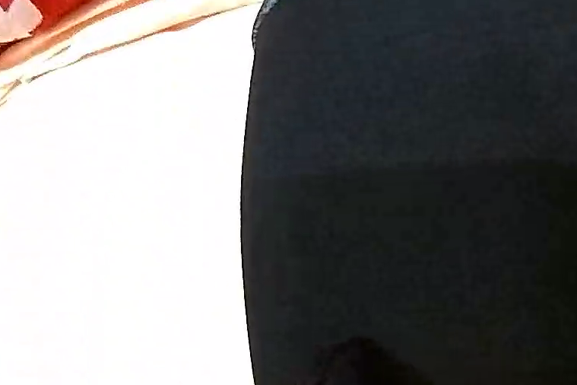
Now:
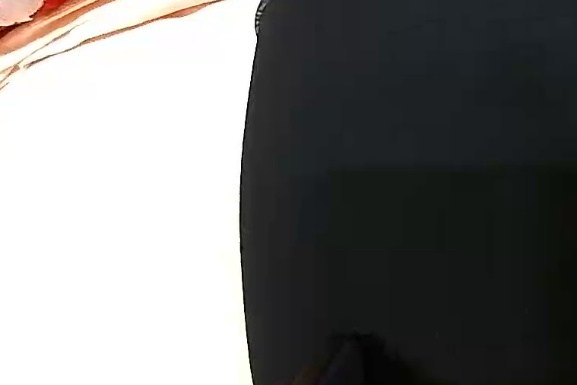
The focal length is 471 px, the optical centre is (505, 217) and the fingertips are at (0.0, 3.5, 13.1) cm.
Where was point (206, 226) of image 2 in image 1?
[208, 236]
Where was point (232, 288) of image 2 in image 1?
[234, 295]
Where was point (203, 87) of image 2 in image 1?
[202, 99]
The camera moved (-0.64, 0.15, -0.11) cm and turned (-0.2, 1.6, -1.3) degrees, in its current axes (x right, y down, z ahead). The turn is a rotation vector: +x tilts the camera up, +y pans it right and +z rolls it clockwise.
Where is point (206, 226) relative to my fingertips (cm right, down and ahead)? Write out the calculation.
In image 1: (208, 236)
Lens distortion: significant, but it mostly cancels in the depth
Corrected for the turn = (208, 236) rotated by (0.2, -1.6, 1.3) degrees = (189, 228)
Parallax in x = 189 − 206 = -17 px
Pixels from centre = 189 − 505 = -316 px
Depth = (focal length × move right − pixels from centre × move ahead) ÷ parallax = (471 × (-0.64) − (-316) × (-0.11)) ÷ (-17) = (-301.44 − 34.76) ÷ (-17) = -336.2 ÷ (-17) = 19.8 cm
Right of the camera ≈ -14.8 cm
Down from the camera ≈ 0.4 cm
Offset = (right, down, depth) − fingertips = (-14.8, 0.4, 19.8) − (0.0, 3.5, 13.1) = (-14.8, -3.1, 6.7) cm
Between the fingers? no
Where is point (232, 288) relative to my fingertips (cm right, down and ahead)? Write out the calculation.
In image 1: (234, 295)
Lens distortion: significant, but it mostly cancels in the depth
Corrected for the turn = (234, 295) rotated by (0.2, -1.6, 1.3) degrees = (215, 288)
Parallax in x = 215 − 232 = -17 px
Pixels from centre = 215 − 505 = -290 px
Depth = (focal length × move right − pixels from centre × move ahead) ÷ parallax = (471 × (-0.64) − (-290) × (-0.11)) ÷ (-17) = (-301.44 − 31.9) ÷ (-17) = -333.34 ÷ (-17) = 19.6 cm
Right of the camera ≈ -13.1 cm
Down from the camera ≈ 3.4 cm
Offset = (right, down, depth) − fingertips = (-13.1, 3.4, 19.6) − (0.0, 3.5, 13.1) = (-13.1, -0.1, 6.5) cm
Between the fingers? no
